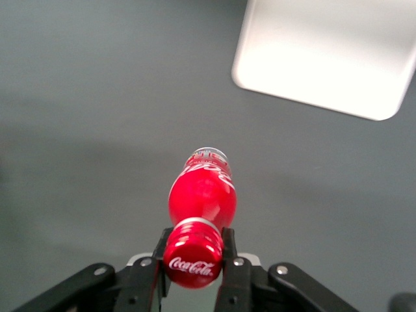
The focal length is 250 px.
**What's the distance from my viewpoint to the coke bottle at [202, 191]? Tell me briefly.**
Roughly 6.3 in from the viewpoint.

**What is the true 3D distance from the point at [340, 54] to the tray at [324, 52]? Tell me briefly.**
roughly 1.4 in

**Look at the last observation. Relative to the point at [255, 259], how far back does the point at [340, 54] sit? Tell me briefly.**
Just about 16.7 in.

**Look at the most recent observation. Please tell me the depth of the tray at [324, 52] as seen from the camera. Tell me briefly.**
Depth: 21.5 in.

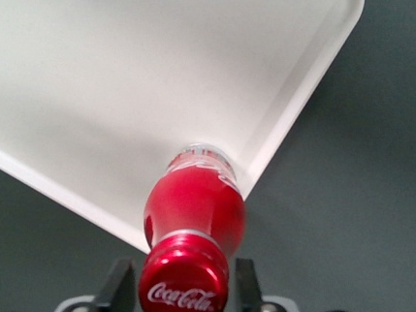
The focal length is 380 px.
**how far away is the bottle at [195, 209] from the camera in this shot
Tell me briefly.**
Looks like 6.3 in.

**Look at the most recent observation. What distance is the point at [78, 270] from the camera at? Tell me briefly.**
It's 11.9 in away.

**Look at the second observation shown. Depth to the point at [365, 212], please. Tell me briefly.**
The point at [365, 212] sits about 11.9 in away.

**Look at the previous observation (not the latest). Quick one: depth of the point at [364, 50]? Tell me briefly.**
Somewhere near 21.4 in.

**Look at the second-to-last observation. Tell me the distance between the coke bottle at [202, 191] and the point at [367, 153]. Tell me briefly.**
The distance is about 22.9 in.

